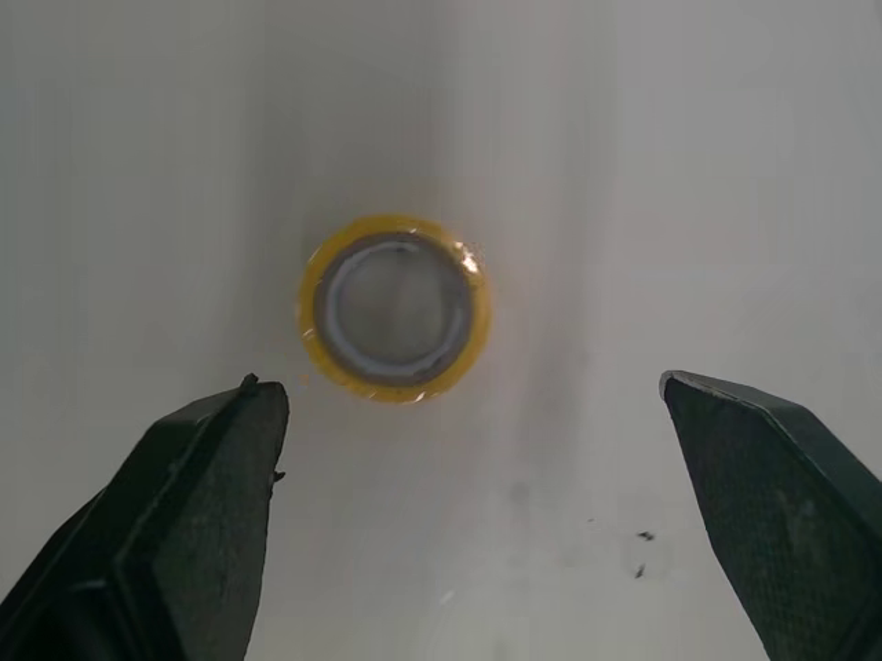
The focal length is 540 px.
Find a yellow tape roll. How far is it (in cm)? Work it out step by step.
Location: (368, 227)
Edges: (301, 285), (487, 332)
Size in the image = √((487 − 301)² + (332 − 285)²) = 192 px
True size ≈ 4.7 cm
Distance = focal length × true size / size in the image = 540 × 4.7 / 192 = 13.2 cm
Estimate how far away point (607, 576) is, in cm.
15.1
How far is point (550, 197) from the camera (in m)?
0.139
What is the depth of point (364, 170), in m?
0.135
